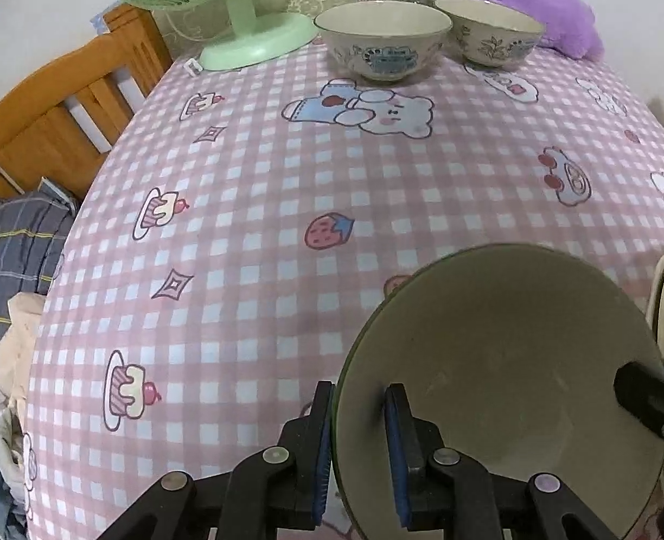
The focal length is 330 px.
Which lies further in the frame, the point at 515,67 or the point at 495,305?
the point at 515,67

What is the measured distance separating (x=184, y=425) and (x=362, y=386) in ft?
0.421

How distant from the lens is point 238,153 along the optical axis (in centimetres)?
26.5

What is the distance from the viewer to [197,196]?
24.7 centimetres

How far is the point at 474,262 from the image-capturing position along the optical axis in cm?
10.9

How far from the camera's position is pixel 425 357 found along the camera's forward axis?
4.41 inches

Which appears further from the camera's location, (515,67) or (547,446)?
(515,67)

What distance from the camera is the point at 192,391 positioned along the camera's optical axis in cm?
17.3

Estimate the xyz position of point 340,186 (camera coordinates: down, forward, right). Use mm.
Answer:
(-58, 229, 5)

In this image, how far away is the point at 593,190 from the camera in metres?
0.206

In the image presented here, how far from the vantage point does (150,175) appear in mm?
274

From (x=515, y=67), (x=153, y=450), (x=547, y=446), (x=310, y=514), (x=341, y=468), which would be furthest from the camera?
(x=515, y=67)

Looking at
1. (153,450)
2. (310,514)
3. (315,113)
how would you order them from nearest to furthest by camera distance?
1. (310,514)
2. (153,450)
3. (315,113)

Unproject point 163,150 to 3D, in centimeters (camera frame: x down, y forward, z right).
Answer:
(-12.3, 29.0, -17.0)

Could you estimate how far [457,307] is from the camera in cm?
11.2

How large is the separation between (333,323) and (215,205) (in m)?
0.131

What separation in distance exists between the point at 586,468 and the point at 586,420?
20 millimetres

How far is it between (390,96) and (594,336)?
26.7cm

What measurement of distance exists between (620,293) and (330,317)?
0.474 feet

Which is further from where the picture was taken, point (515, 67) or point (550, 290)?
point (515, 67)

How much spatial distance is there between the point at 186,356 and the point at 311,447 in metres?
0.134

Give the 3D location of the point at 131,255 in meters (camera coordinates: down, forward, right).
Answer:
(-0.015, 0.229, -0.158)

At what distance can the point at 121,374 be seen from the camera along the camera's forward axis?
0.184 meters
